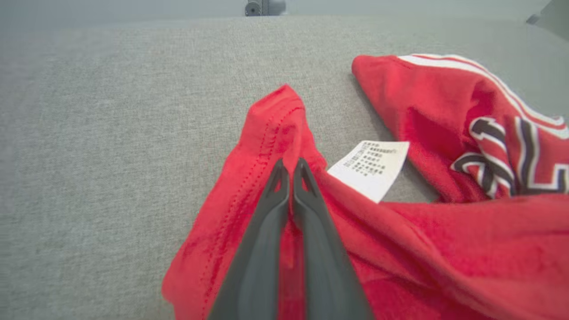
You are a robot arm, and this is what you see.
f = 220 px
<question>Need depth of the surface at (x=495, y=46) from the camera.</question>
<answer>0.264 m</answer>
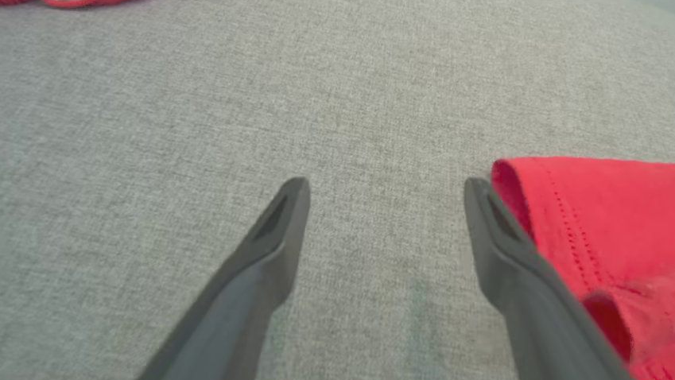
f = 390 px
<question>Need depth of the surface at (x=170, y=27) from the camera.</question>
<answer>0.196 m</answer>
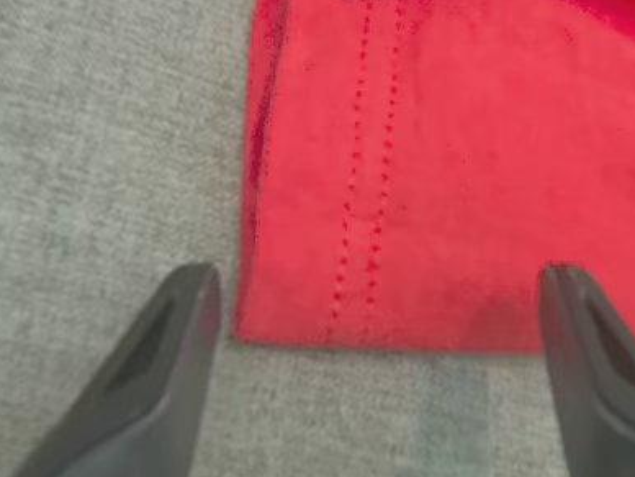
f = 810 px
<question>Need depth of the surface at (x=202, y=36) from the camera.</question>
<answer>0.124 m</answer>
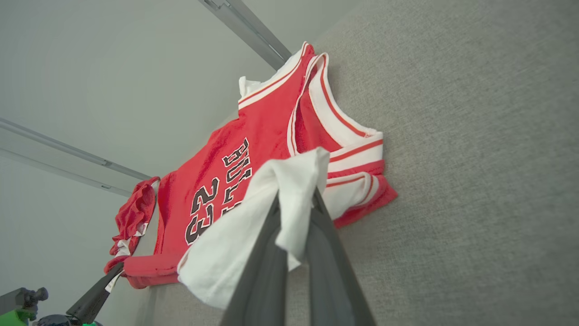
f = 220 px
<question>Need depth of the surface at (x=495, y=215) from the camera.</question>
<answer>0.111 m</answer>
